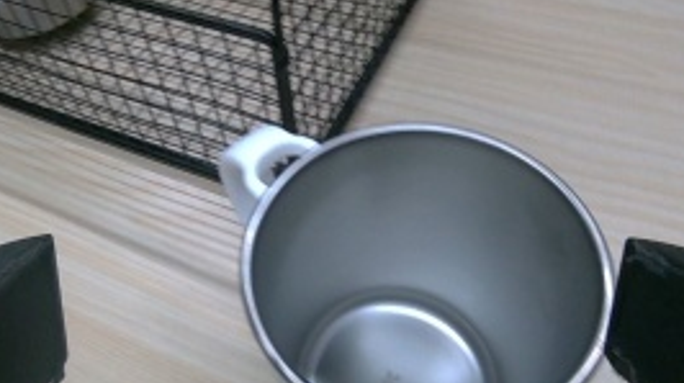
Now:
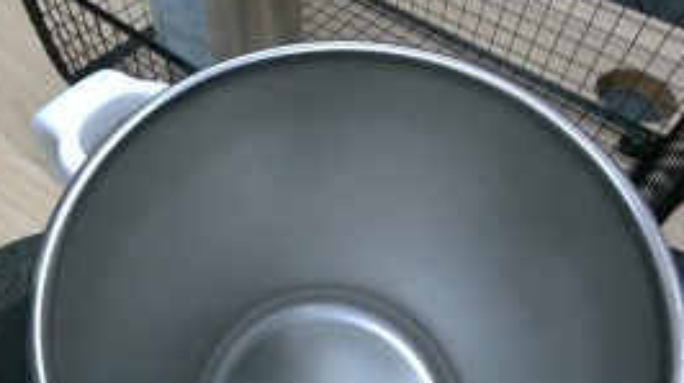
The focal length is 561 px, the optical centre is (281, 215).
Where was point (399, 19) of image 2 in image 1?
out of view
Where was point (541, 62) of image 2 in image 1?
out of view
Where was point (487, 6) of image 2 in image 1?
out of view
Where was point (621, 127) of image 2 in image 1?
out of view
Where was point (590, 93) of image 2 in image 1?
out of view
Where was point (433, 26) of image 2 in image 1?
out of view
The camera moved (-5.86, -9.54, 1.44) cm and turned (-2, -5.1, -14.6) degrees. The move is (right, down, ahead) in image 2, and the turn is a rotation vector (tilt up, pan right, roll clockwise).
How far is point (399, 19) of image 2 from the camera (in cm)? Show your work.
Match in image 1: out of view, so can't triangulate
Depth by eye ~ 40.4 cm
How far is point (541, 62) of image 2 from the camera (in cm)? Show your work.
Match in image 1: out of view, so can't triangulate
Depth by eye ~ 37.6 cm
